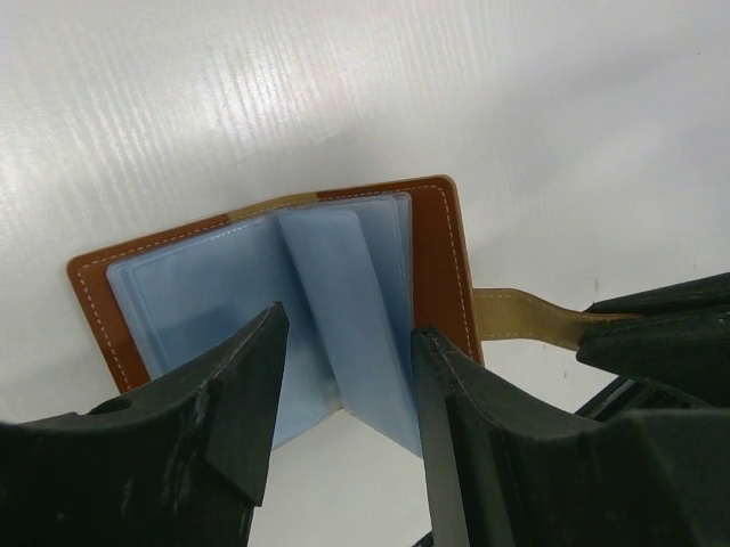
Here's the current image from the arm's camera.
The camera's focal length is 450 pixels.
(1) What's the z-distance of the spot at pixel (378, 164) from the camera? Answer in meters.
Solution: Looks like 0.206 m.
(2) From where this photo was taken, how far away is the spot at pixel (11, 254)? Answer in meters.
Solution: Somewhere near 0.143 m.
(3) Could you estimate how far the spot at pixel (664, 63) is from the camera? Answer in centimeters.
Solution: The camera is 31.3 cm from the spot at pixel (664, 63).
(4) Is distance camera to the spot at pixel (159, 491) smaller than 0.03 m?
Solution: No
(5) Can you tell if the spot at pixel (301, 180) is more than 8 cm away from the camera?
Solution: Yes
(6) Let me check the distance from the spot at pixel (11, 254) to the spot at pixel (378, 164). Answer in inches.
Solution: Just about 5.6 in.
